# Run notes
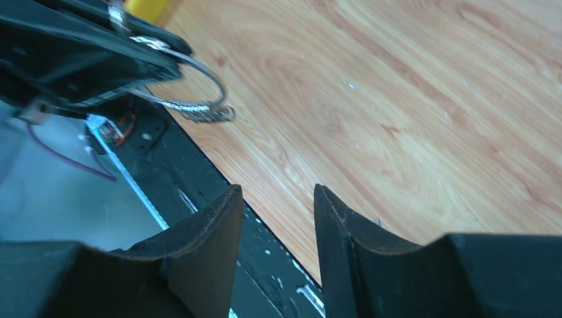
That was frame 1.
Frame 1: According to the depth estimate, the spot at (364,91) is 359 millimetres from the camera.
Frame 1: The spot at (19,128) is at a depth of 557 millimetres.
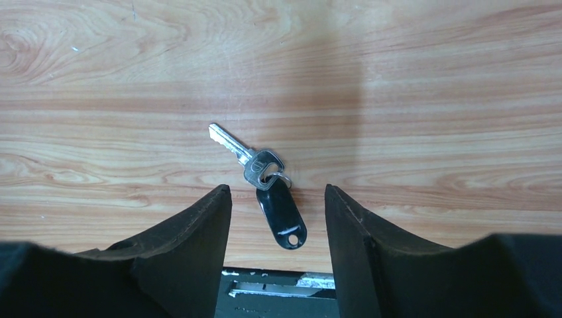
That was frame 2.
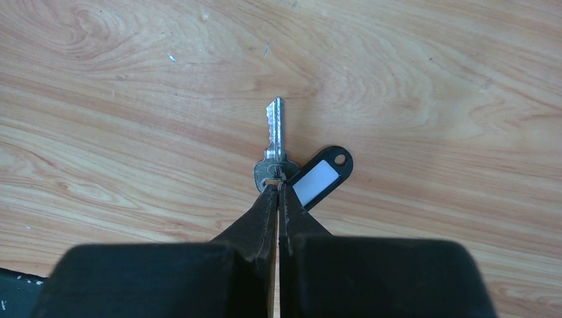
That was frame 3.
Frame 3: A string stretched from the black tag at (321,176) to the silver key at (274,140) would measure 31 millimetres.
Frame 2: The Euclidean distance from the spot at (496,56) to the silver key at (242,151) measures 144 millimetres.
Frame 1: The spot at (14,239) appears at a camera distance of 541 millimetres.
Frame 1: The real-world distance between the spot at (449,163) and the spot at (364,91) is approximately 131 millimetres.
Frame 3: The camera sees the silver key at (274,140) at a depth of 148 millimetres.
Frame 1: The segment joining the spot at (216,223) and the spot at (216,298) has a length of 24 millimetres.
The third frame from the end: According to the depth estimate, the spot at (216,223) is 93 millimetres from the camera.
